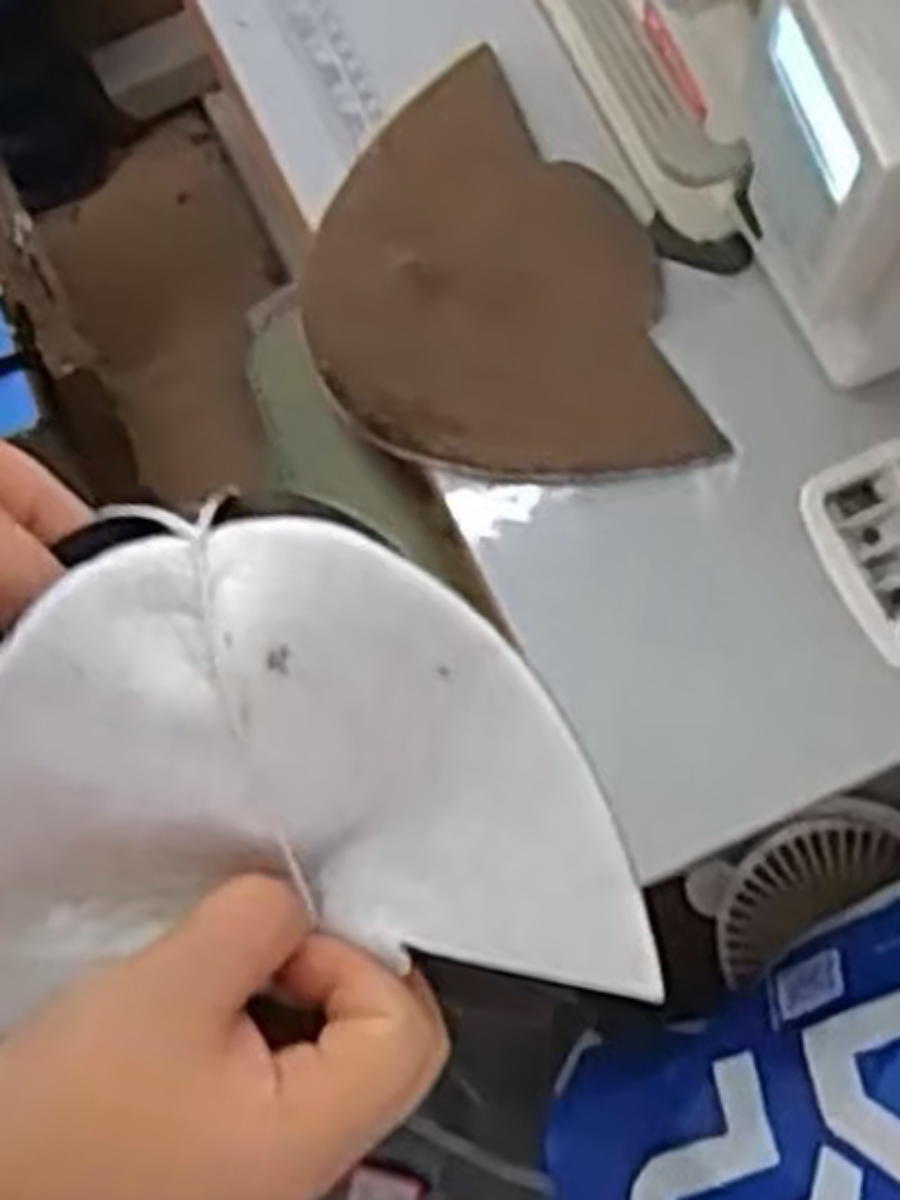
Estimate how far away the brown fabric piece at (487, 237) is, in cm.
63.4
